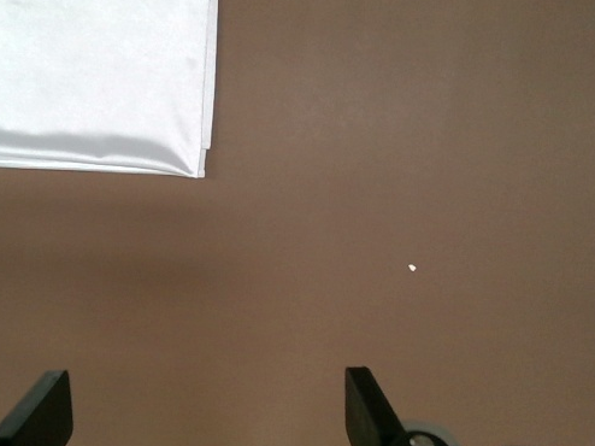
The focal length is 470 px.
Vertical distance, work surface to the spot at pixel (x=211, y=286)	0mm
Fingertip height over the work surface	468mm
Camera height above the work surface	623mm
